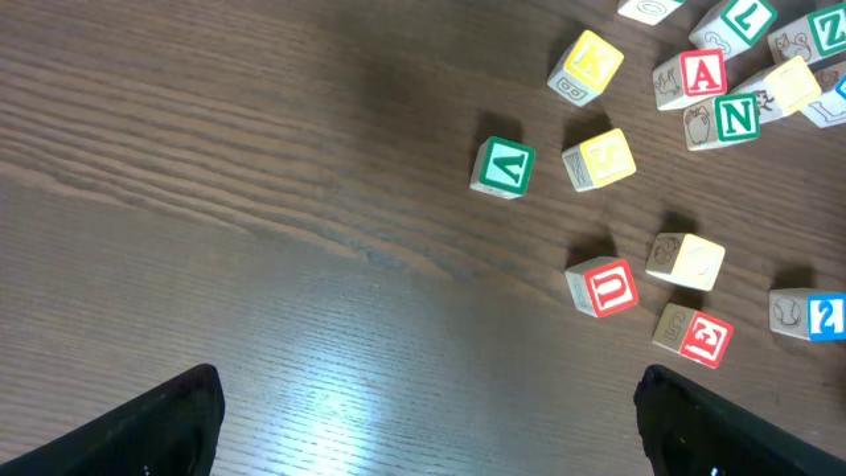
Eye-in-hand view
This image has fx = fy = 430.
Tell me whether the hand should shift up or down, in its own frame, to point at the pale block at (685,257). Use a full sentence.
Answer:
For pointing at the pale block at (685,257), the required vertical shift in the gripper's frame is down.
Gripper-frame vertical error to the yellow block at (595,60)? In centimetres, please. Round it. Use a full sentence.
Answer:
The up/down move of the end effector in its own frame that lines it up with the yellow block at (595,60) is 6 cm up.
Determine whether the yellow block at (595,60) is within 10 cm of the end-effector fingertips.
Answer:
no
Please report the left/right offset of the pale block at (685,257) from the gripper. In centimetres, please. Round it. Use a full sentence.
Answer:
The arm's lateral step to align the jaws with the pale block at (685,257) is 17 cm right.
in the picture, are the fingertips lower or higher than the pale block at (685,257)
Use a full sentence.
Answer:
The fingertips are lower in the picture.
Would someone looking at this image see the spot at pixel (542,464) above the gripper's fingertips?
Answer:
No.
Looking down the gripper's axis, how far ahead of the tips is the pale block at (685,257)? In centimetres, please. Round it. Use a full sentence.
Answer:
The along-axis distance from the fingertips to the pale block at (685,257) works out to 17 cm.
